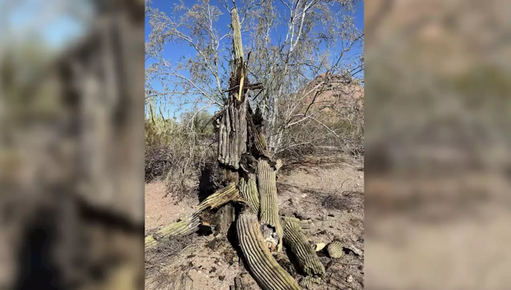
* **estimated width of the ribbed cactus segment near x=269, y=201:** 22.1 cm
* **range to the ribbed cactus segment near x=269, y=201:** 475.8 cm
